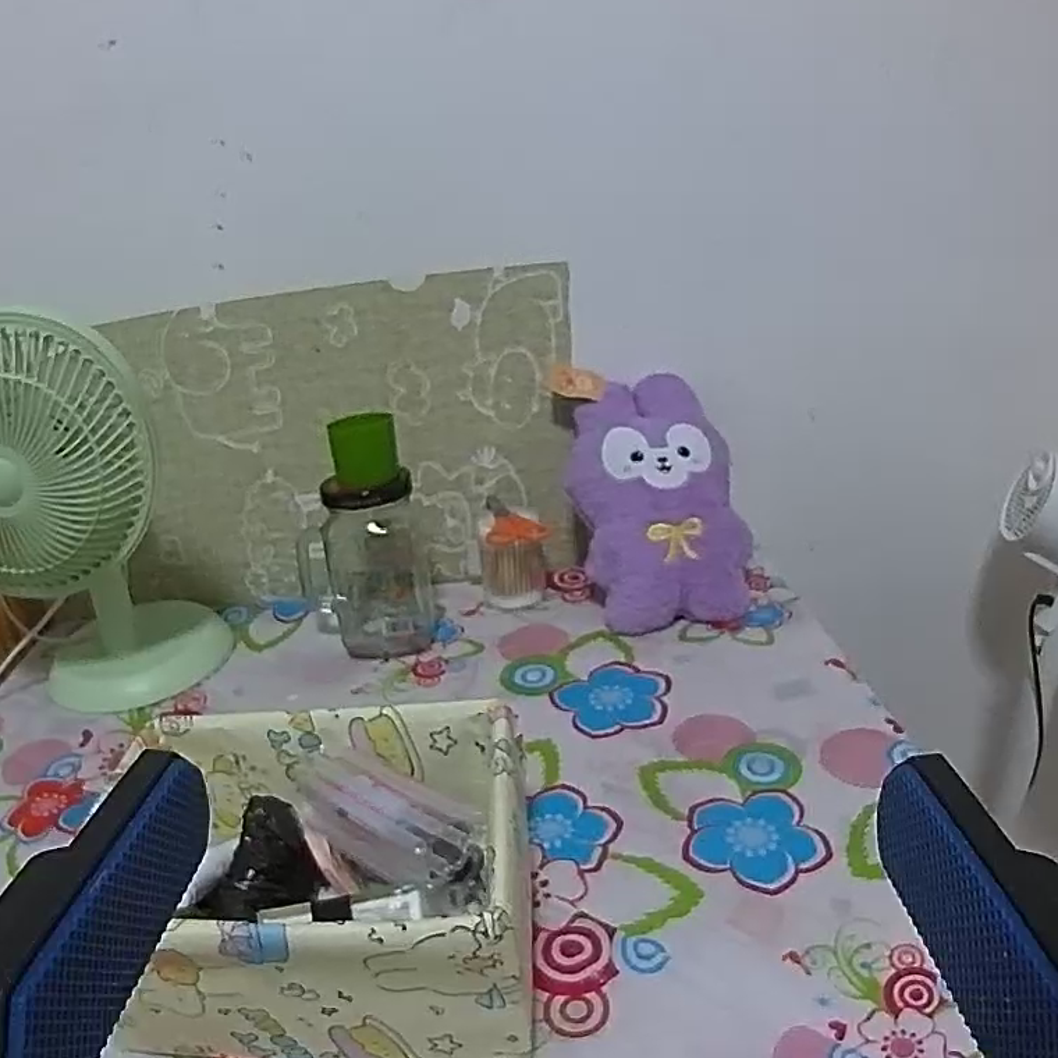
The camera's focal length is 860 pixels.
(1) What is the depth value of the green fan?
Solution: 495 millimeters
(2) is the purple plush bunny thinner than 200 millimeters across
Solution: Yep
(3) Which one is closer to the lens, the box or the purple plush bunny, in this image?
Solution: The box
